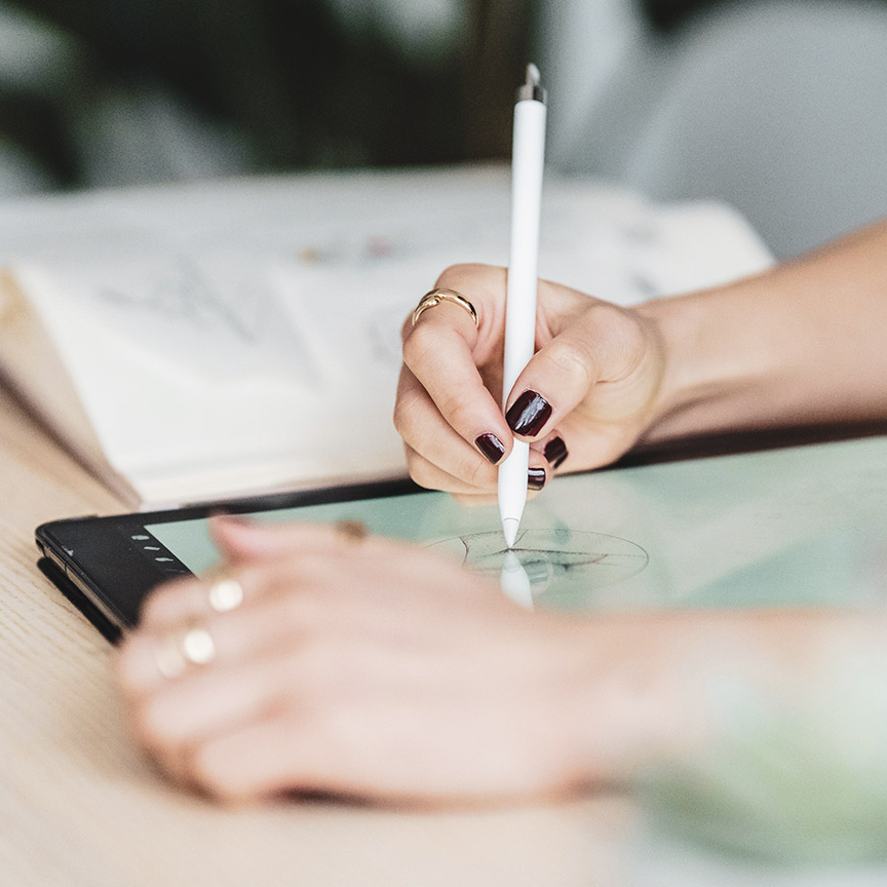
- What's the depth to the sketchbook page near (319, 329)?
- 68.0 cm
